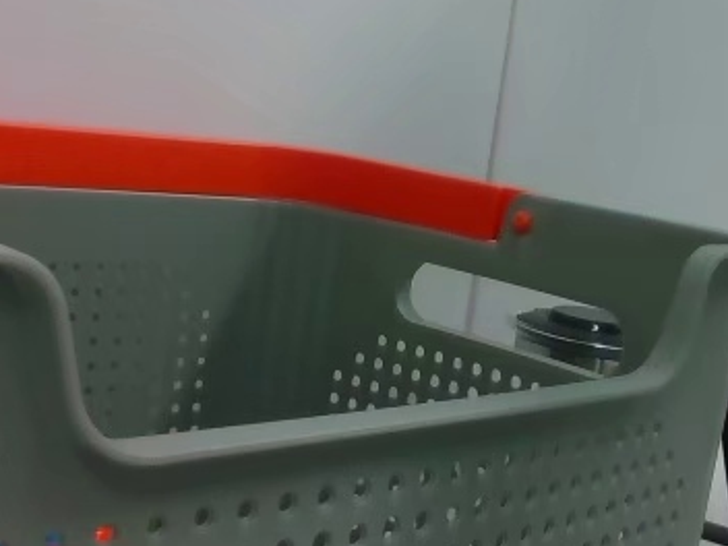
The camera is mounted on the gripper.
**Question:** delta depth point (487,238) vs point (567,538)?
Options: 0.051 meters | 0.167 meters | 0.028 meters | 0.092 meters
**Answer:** 0.167 meters

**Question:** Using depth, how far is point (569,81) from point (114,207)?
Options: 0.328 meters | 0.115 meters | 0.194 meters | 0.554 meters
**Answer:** 0.328 meters

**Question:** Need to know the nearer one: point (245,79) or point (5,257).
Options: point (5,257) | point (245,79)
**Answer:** point (5,257)

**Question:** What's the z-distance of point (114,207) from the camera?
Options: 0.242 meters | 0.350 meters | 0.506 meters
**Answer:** 0.506 meters

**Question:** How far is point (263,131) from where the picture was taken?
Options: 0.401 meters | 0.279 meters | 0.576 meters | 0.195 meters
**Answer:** 0.576 meters

